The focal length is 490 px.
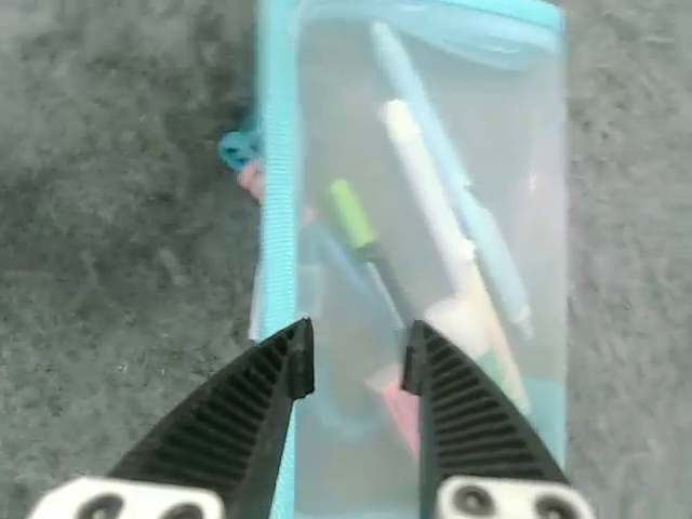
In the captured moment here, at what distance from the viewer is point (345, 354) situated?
0.657 ft

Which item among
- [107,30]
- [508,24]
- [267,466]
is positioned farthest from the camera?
[508,24]

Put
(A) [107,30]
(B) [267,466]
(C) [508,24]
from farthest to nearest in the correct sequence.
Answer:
(C) [508,24] → (A) [107,30] → (B) [267,466]

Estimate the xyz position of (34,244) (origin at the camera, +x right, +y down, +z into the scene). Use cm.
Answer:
(-11.5, -0.5, 17.5)

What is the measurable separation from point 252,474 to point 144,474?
0.057 feet

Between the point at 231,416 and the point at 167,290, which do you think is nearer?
the point at 231,416

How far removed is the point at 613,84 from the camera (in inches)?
9.36

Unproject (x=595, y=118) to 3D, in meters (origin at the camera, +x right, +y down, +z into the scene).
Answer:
(0.114, -0.068, 0.235)

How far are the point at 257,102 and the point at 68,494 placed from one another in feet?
0.52

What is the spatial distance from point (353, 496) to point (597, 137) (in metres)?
0.20

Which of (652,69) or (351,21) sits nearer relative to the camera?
(351,21)

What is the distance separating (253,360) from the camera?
11.1 centimetres

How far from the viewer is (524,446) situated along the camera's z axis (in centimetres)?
8.8

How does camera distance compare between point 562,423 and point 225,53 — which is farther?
point 562,423

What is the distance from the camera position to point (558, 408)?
0.22m

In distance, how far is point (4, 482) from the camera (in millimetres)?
171

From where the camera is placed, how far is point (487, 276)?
21.6 centimetres

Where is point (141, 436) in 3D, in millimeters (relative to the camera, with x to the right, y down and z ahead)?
(-80, 66, 182)

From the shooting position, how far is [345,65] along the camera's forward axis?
20.2 cm

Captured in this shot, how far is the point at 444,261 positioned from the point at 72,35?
0.555 feet

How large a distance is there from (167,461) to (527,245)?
0.18 m

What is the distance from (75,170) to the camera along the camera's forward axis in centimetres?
17.9
